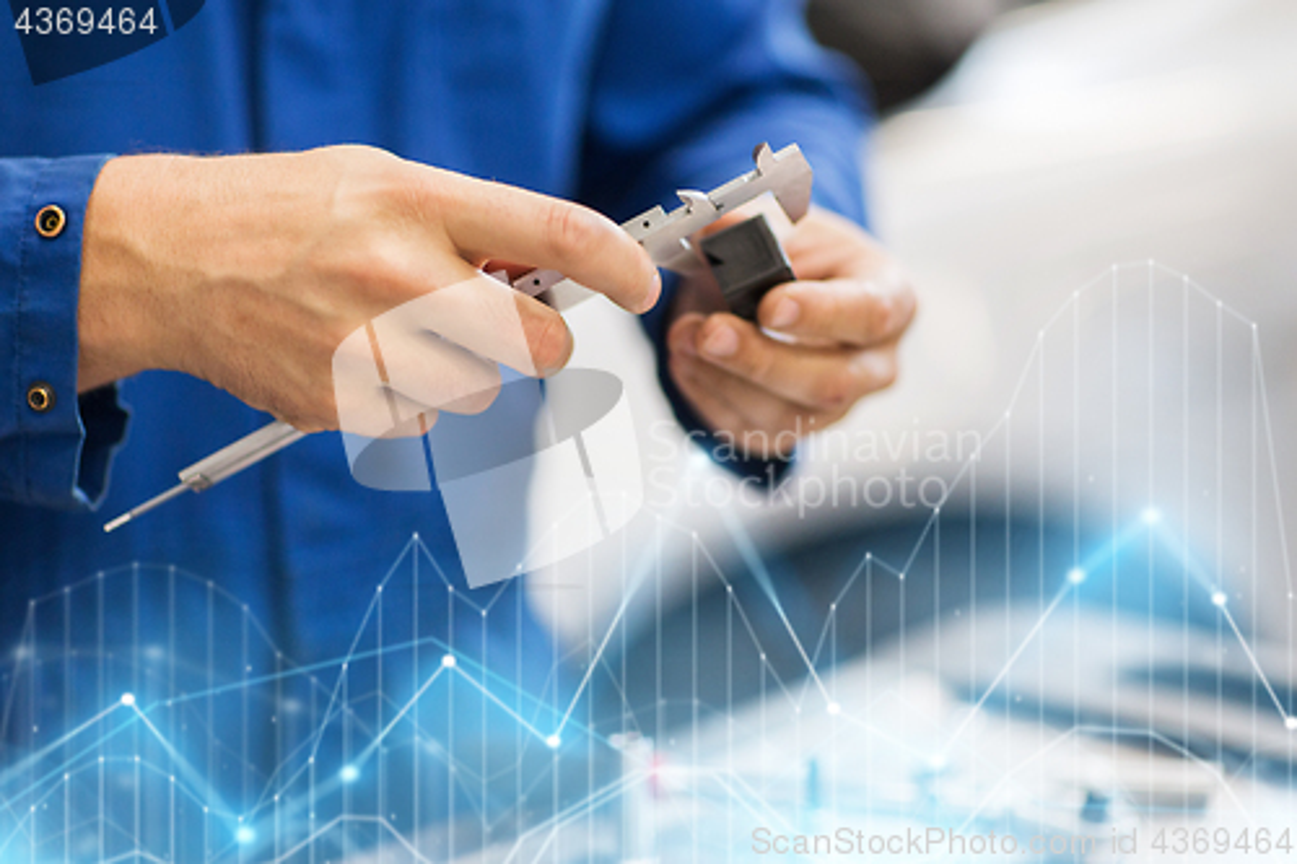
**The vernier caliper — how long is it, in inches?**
9.3

